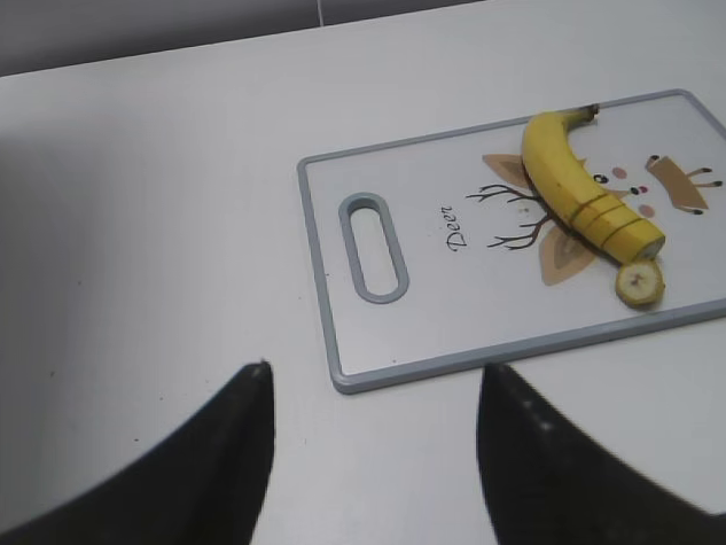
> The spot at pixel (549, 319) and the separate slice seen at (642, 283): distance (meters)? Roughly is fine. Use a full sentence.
The actual distance between the spot at pixel (549, 319) and the separate slice seen at (642, 283) is close to 0.06 meters.
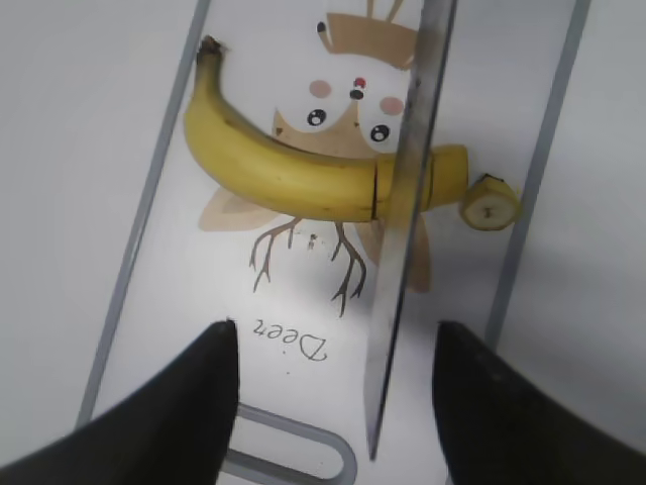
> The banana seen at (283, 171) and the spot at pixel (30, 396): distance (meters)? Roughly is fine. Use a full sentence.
The actual distance between the banana seen at (283, 171) and the spot at pixel (30, 396) is close to 0.21 meters.
